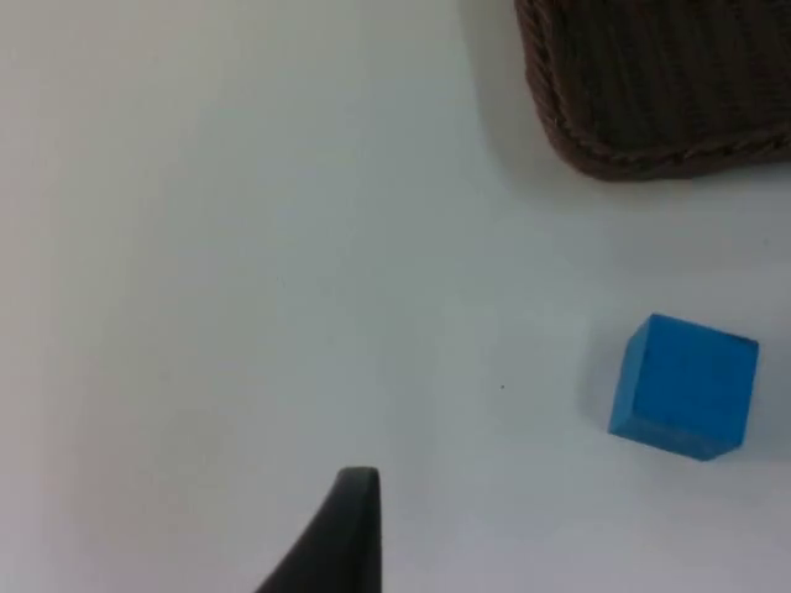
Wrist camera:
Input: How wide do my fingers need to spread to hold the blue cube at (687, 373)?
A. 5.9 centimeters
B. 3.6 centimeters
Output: A. 5.9 centimeters
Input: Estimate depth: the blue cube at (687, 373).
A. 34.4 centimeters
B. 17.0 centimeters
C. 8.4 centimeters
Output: A. 34.4 centimeters
